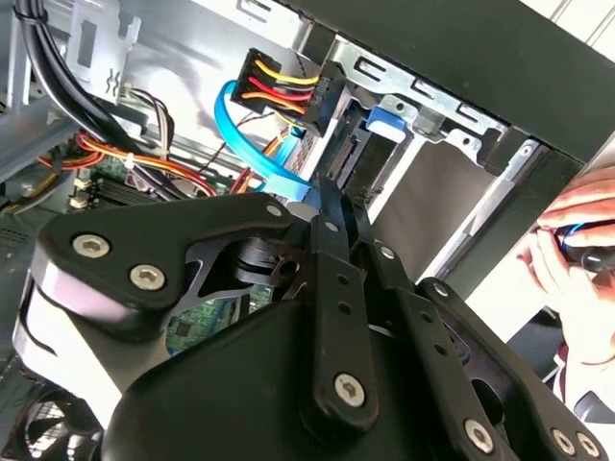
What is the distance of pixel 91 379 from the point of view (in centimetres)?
6.5

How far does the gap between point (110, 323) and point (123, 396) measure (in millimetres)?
14

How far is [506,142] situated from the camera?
0.538 ft

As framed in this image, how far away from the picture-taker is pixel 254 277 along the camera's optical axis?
112 millimetres

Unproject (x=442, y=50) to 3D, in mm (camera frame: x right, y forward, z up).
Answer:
(50, 138, 65)

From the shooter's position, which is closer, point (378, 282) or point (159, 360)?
point (159, 360)

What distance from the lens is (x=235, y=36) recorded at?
287 millimetres

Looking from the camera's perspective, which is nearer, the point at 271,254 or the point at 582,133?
the point at 271,254

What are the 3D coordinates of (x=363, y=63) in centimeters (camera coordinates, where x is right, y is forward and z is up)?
(2.2, 14.4, 6.3)

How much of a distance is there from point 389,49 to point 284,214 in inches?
2.93

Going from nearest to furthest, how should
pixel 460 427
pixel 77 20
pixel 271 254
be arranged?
pixel 460 427 → pixel 271 254 → pixel 77 20

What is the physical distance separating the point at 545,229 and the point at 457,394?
0.385 metres

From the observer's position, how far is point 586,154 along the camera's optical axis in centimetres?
16.2

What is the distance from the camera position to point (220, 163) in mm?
341

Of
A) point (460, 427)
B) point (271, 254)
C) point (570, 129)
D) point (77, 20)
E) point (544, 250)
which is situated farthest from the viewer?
point (544, 250)

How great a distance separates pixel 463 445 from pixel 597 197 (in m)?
0.374

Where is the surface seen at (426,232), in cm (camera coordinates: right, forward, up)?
(8.0, 25.3, -0.3)

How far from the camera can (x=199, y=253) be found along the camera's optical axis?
0.293 feet

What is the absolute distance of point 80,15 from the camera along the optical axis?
22.4cm

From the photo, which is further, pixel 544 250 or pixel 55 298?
pixel 544 250

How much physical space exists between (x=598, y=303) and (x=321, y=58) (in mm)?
395

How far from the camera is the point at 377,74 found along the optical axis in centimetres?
14.6

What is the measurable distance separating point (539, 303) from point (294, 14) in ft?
1.535
